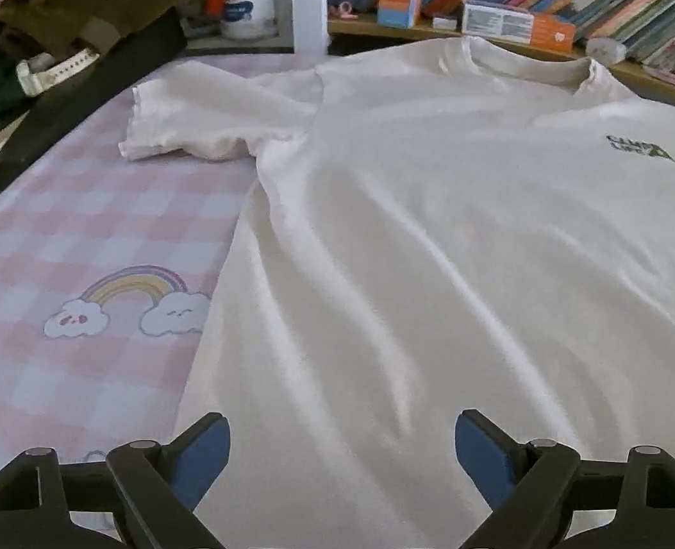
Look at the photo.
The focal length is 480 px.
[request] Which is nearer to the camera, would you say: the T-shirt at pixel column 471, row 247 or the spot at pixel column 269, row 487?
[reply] spot at pixel column 269, row 487
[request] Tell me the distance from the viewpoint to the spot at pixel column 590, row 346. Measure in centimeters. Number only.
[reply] 22.0
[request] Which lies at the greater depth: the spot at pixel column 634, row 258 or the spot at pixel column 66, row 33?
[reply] spot at pixel column 66, row 33
